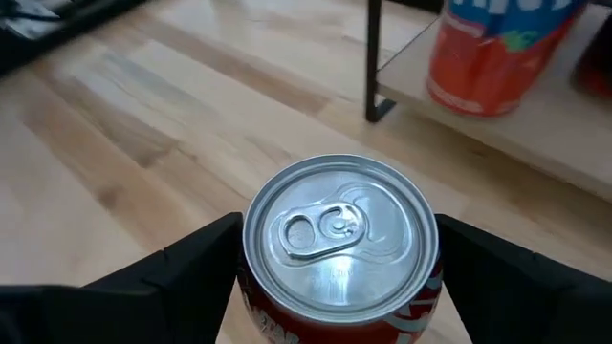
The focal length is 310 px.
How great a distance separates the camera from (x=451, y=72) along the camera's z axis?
18.9 centimetres

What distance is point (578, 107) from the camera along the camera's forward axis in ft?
0.656

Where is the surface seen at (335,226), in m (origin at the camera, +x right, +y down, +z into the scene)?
(0.007, 0.015, 0.087)

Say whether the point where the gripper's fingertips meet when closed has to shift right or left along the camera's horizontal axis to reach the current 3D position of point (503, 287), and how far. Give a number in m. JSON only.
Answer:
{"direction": "right", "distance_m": 0.034}

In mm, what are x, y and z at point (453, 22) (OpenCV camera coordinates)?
(79, -83, 171)

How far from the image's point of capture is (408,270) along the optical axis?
0.265 feet

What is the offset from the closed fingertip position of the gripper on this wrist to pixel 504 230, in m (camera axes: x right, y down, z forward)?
(0.114, 0.019, 0.089)

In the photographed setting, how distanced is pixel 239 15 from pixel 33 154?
11.21 inches

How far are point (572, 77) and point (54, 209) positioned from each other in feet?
1.349

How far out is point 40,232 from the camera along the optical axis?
0.804ft

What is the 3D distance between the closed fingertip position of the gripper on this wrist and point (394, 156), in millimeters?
153

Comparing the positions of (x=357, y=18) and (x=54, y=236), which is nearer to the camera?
(x=54, y=236)

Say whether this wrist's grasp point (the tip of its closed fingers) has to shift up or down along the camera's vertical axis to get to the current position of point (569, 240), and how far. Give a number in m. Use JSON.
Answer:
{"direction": "down", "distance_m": 0.023}

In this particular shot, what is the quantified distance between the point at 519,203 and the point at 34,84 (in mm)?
514

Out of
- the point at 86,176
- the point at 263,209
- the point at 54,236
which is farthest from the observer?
the point at 86,176

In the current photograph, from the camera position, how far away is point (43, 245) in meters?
0.238

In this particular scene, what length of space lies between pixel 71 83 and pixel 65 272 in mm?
249

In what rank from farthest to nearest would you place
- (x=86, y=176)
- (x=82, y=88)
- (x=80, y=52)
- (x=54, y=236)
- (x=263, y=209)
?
(x=80, y=52), (x=82, y=88), (x=86, y=176), (x=54, y=236), (x=263, y=209)

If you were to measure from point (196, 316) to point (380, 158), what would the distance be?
0.654 feet

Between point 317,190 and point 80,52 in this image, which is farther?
point 80,52

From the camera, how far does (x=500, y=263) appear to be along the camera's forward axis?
7.2cm

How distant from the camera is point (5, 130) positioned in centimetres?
32.4

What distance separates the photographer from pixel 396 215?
0.090m

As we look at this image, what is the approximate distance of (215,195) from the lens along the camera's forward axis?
0.247 meters

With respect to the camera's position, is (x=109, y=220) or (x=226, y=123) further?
(x=226, y=123)

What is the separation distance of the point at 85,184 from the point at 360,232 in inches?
10.99

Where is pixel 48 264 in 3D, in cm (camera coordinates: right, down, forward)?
(-19.4, 6.7, 22.8)
